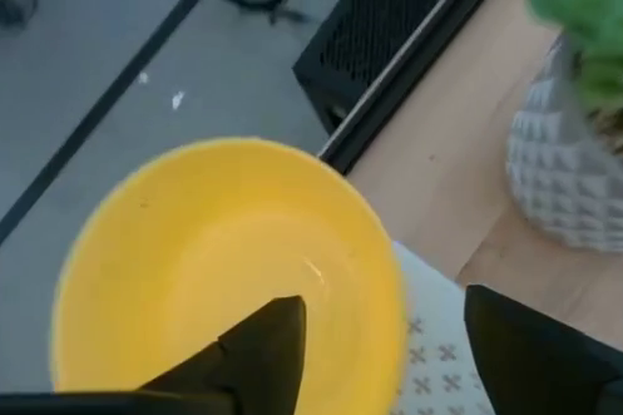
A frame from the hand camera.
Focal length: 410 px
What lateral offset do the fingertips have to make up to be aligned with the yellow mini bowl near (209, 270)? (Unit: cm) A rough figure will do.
Best guess: 7 cm left.
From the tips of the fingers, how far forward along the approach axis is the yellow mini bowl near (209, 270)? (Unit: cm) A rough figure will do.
6 cm forward.
